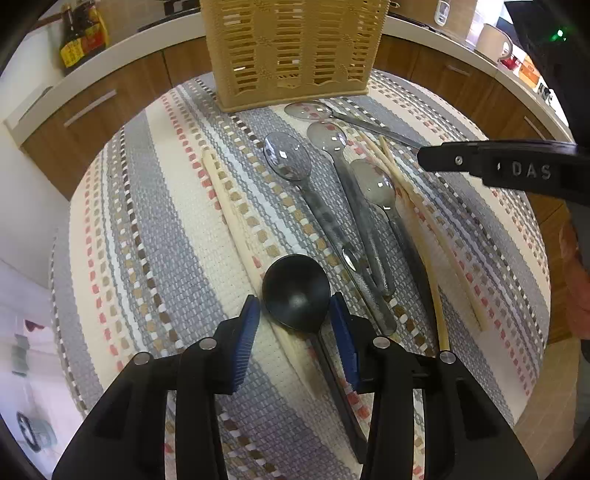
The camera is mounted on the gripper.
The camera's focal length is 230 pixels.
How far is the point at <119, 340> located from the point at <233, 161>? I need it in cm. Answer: Around 16.5 centimeters
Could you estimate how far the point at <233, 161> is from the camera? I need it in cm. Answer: Around 17.4 centimeters
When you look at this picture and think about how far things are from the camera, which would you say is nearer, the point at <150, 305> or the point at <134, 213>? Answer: The point at <150, 305>
